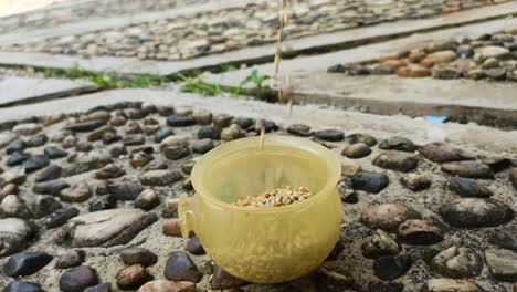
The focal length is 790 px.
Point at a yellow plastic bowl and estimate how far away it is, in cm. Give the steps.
Location: (265, 227)
Edges: (179, 214), (339, 202)
Size in the image = sqrt((339 - 179)**2 + (214 - 202)**2) = 160 px
True size ~ 7.1 cm
Depth = focal length * true size / size in the image = 790 * 7.1 / 160 = 35.1 cm
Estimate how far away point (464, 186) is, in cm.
42.5
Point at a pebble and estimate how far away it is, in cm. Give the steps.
Location: (476, 212)
Edges: (440, 212), (513, 212)
Size in the image = 513 - 440 = 73 px
True size ~ 3.7 cm
Depth = focal length * true size / size in the image = 790 * 3.7 / 73 = 40.0 cm
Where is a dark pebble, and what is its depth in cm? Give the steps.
Location: (25, 263)
Edges: (3, 270), (52, 257)
Size in the image = sqrt((52 - 3)**2 + (270 - 257)**2) = 51 px
True size ~ 2.6 cm
Depth = focal length * true size / size in the image = 790 * 2.6 / 51 = 40.3 cm
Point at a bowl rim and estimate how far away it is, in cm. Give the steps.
Location: (254, 144)
Edges: (191, 174), (340, 163)
Size in the image = sqrt((340 - 191)**2 + (174 - 163)**2) = 149 px
True size ~ 7.0 cm
Depth = focal length * true size / size in the image = 790 * 7.0 / 149 = 37.1 cm
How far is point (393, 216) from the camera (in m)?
0.405
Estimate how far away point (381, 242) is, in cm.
38.5
